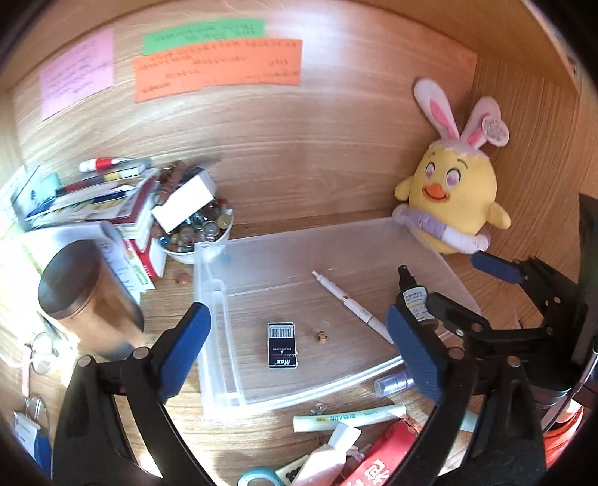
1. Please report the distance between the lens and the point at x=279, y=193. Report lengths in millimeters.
343 millimeters
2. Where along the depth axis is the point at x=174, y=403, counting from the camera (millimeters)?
159 millimeters
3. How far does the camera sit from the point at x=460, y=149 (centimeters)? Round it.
25 centimeters
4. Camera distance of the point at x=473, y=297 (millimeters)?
271 millimeters
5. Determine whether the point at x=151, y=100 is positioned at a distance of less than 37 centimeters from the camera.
yes
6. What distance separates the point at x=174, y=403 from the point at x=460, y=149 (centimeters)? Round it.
47 centimeters
